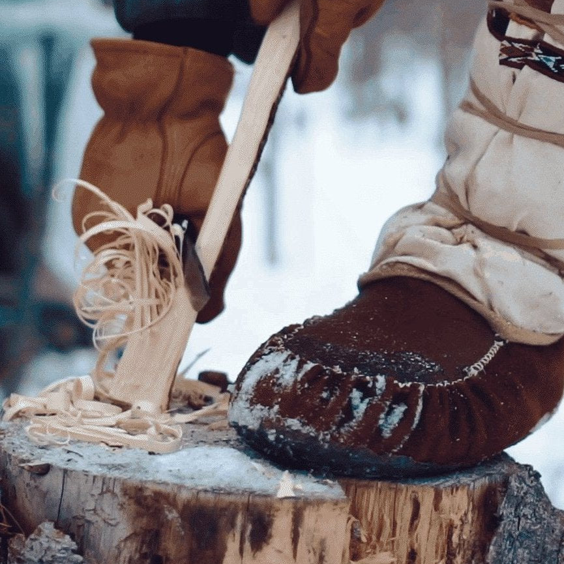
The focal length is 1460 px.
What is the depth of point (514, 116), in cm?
106.6
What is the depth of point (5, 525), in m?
1.024
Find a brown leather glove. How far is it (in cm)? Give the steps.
Pixel: (159, 138)
Edge pixels: (138, 41), (199, 322)
Size in the image = sqrt((199 - 138)**2 + (322 - 41)**2) = 288 px
Physical size ~ 23.0 cm
Depth = focal length * physical size / size in the image = 1460 * 23.0 / 288 = 116.6 cm
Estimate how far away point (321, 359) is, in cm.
101.9
